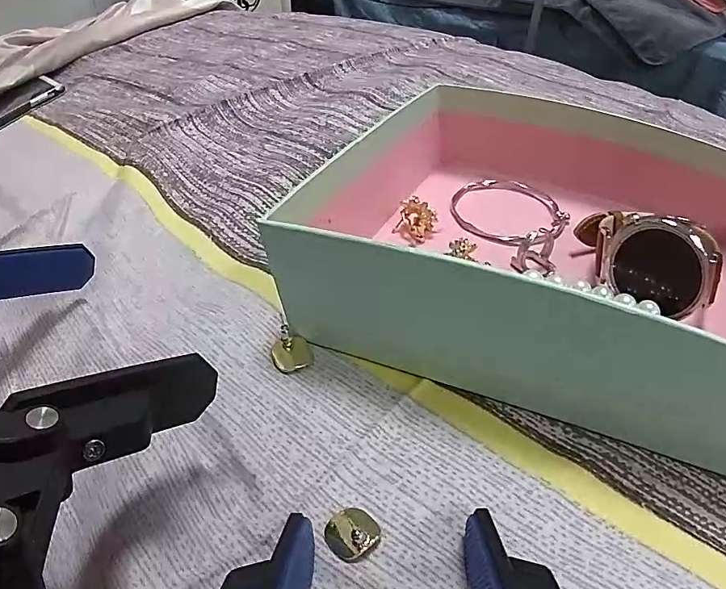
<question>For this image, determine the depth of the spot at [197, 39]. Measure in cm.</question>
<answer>The camera is separated from the spot at [197, 39] by 51.6 cm.</answer>
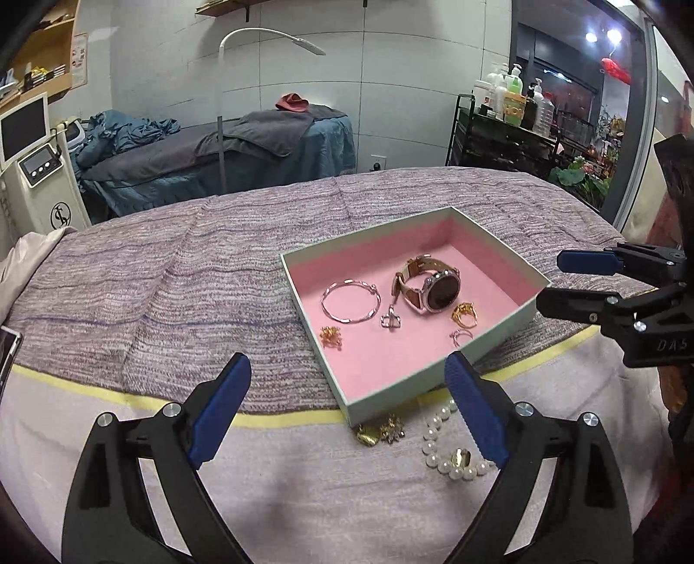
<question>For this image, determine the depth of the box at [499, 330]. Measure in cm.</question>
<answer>The camera is separated from the box at [499, 330] by 16.7 cm.</answer>
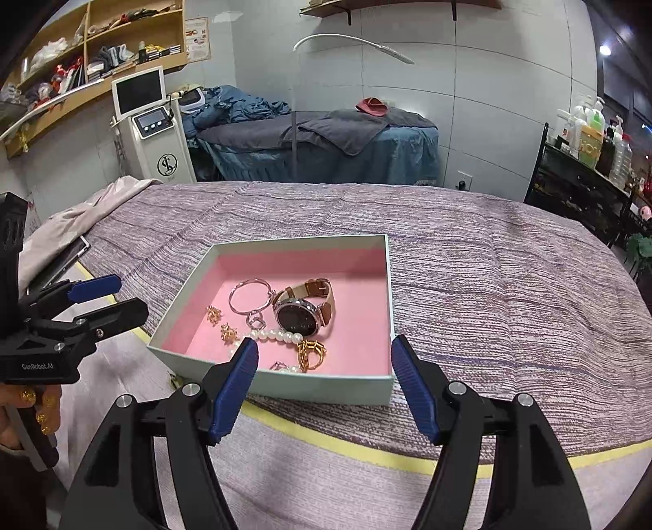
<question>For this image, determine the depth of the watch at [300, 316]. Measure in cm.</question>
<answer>The camera is separated from the watch at [300, 316] by 20.4 cm.</answer>
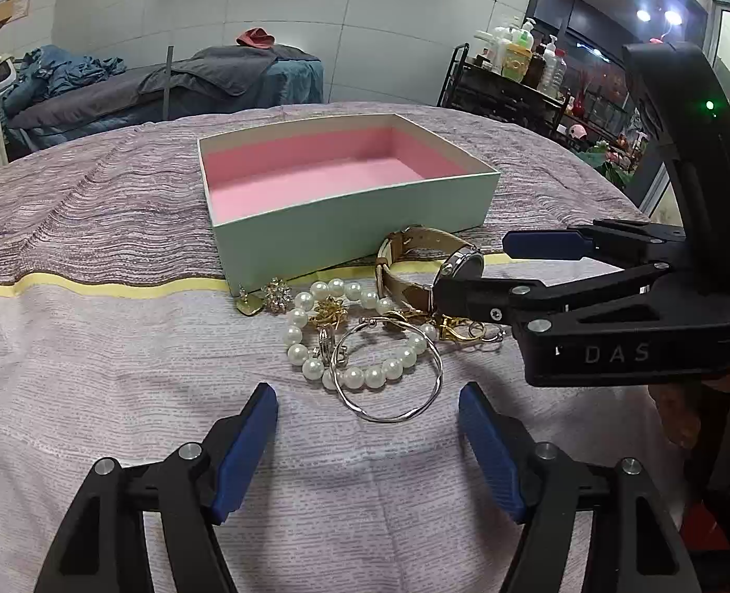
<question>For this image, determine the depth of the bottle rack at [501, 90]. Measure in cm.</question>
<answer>The camera is separated from the bottle rack at [501, 90] by 73.5 cm.</answer>
